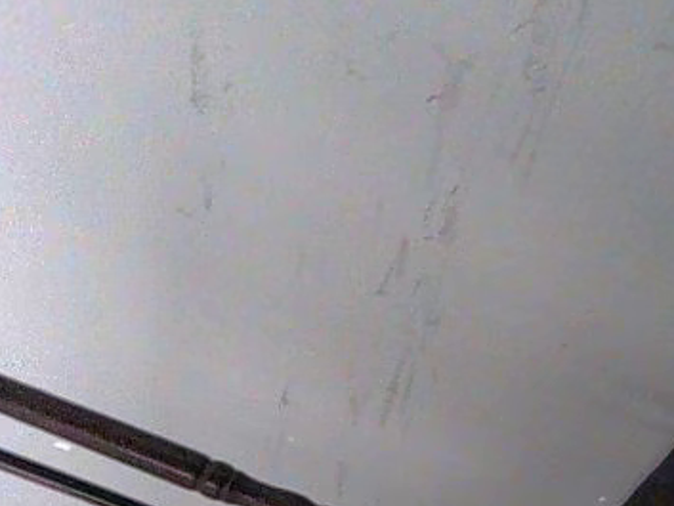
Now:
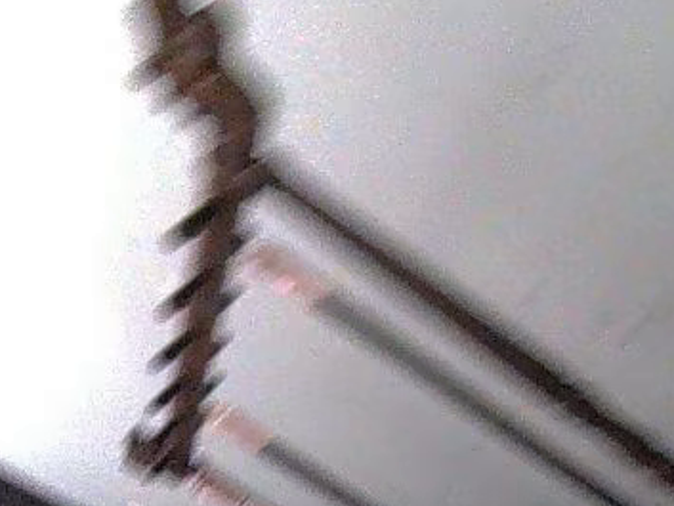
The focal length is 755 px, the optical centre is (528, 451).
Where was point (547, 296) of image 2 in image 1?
[297, 396]
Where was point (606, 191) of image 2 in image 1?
[302, 288]
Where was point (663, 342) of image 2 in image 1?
[414, 412]
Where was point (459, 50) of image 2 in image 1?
[125, 194]
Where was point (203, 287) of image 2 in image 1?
out of view
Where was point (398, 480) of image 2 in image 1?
out of view
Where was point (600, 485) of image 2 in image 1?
out of view
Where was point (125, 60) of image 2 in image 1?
out of view
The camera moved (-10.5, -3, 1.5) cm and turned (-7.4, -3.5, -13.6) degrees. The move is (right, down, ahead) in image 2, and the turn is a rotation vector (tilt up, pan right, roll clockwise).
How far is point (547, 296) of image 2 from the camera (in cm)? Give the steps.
In image 1: (297, 396)
Lens distortion: small
With the camera's turn undone = (297, 396) rotated by (7.4, 3.5, 13.6) degrees = (373, 251)
Shift in x = 373 - 547 = -174 px
Pixels from centre = 373 - 528 = -155 px
Depth = (focal length × move right - pixels from centre × move ahead) / shift = (755 × (-10.5) - (-155) × 1.5) / (-174) = (-7927.5 - (-232.5)) / (-174) = -7695 / (-174) = 44.2 cm
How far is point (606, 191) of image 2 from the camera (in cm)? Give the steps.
In image 1: (302, 288)
Lens distortion: small
With the camera's turn undone = (302, 288) rotated by (7.4, 3.5, 13.6) degrees = (400, 141)
Shift in x = 400 - 606 = -206 px
Pixels from centre = 400 - 528 = -128 px
Depth = (focal length × move right - pixels from centre × move ahead) / shift = (755 × (-10.5) - (-128) × 1.5) / (-206) = (-7927.5 - (-192)) / (-206) = -7735.5 / (-206) = 37.6 cm
